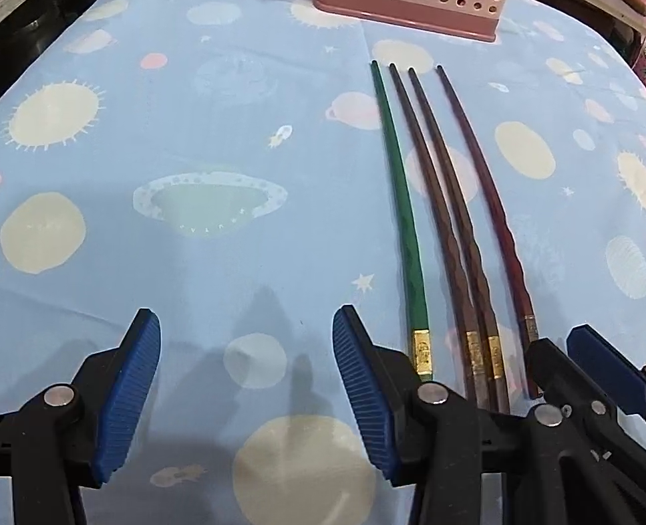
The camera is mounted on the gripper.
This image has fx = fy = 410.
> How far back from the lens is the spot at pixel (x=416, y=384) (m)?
0.089m.
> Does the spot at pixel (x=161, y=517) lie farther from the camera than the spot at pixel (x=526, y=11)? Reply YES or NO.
NO.
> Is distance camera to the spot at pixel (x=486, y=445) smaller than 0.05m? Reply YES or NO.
NO.
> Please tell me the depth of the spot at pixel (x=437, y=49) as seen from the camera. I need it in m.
0.305m.
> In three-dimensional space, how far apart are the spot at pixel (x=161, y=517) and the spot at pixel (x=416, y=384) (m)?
0.105m.
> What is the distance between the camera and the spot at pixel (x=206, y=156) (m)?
0.204m.
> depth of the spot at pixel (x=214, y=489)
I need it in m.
0.130m.
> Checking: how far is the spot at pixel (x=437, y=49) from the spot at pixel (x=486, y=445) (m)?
0.320m.
